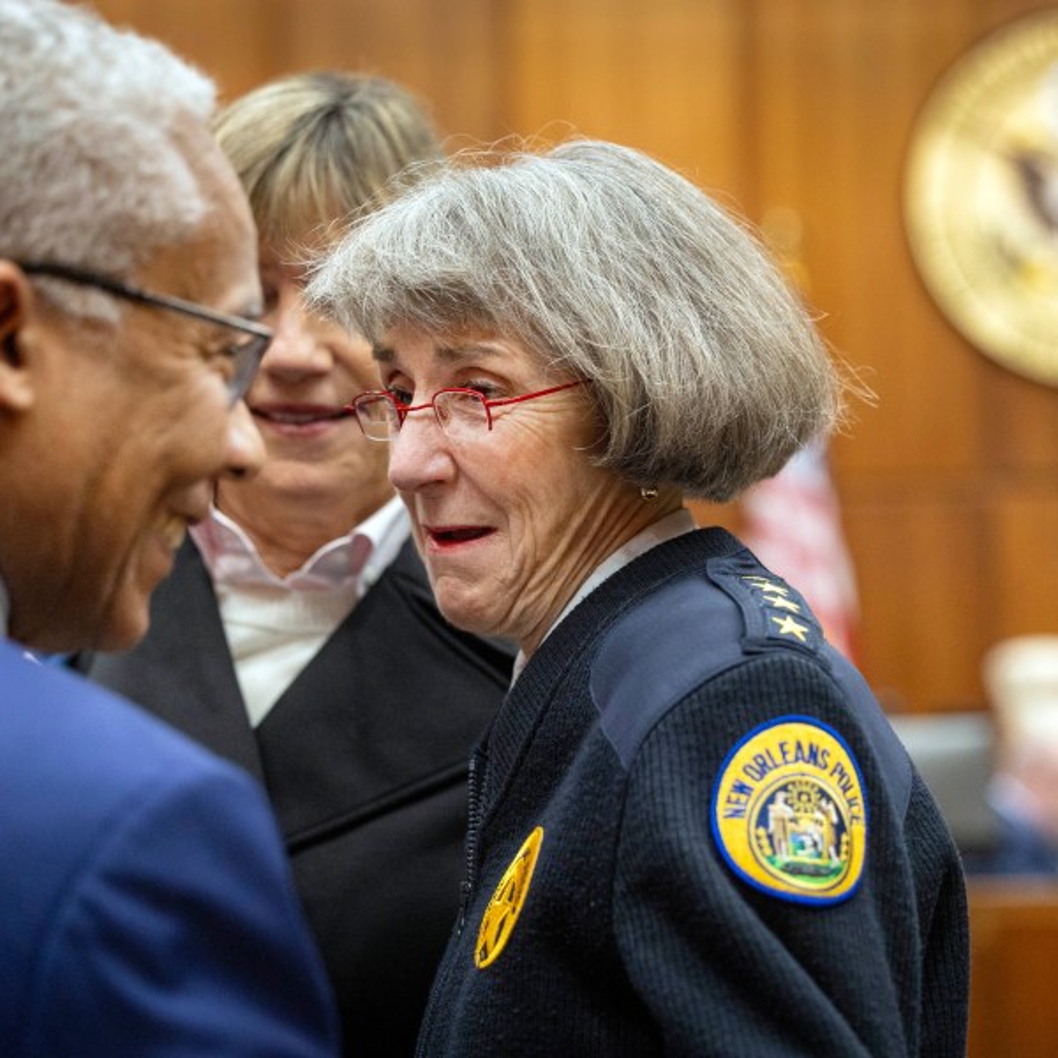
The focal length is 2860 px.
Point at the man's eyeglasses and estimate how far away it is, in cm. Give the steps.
Pixel: (170, 304)
Edges: (16, 261), (263, 357)
Size in the image = √((263 - 16)² + (357 - 261)²) = 265 px
True size ≈ 11.5 cm
Distance from the camera = focal length · true size / size in the image = 2860 · 11.5 / 265 = 124.1 cm
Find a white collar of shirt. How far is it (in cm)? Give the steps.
Pixel: (320, 568)
Edges: (203, 559), (399, 549)
Size in the image = √((399 - 203)² + (559 - 549)²) = 196 px
True size ≈ 12.0 cm
Distance from the camera = focal length · true size / size in the image = 2860 · 12.0 / 196 = 175.1 cm
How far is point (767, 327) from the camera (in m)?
1.456
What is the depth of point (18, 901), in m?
1.026
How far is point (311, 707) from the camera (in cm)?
170.5
